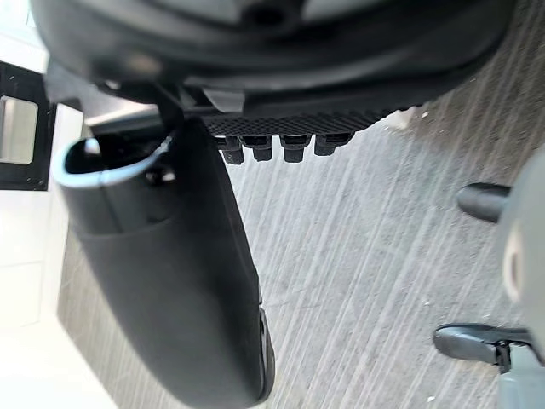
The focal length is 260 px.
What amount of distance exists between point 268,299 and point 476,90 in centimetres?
69.9

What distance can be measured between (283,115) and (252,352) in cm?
6.0

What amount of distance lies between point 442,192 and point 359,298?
30.2 cm

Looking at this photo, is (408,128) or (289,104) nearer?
(289,104)

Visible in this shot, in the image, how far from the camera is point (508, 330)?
0.475 m

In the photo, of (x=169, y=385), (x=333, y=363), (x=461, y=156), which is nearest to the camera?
(x=169, y=385)

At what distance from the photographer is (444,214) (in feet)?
1.736

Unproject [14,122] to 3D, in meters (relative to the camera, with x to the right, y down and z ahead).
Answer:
(-1.211, -0.397, 1.154)

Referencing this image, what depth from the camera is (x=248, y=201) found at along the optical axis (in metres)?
0.793

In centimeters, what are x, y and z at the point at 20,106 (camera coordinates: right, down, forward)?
(-118.3, -46.8, 115.4)

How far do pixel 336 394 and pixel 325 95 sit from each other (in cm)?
79.1

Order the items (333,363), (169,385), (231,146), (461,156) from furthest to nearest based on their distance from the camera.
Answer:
(333,363)
(461,156)
(231,146)
(169,385)

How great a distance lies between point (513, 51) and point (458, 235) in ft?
1.174

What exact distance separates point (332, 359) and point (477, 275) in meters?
0.391

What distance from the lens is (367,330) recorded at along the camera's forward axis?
24.10 inches

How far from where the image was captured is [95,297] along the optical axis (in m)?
1.292

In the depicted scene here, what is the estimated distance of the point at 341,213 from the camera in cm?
64.2

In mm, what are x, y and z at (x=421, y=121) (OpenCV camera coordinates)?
(308, -186, 548)

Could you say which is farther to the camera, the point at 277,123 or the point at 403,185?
the point at 403,185

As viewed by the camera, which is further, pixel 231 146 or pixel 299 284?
pixel 299 284

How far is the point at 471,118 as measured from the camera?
1.646 feet

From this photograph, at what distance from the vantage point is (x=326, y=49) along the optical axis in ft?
0.152

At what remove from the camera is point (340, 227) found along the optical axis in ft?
2.111
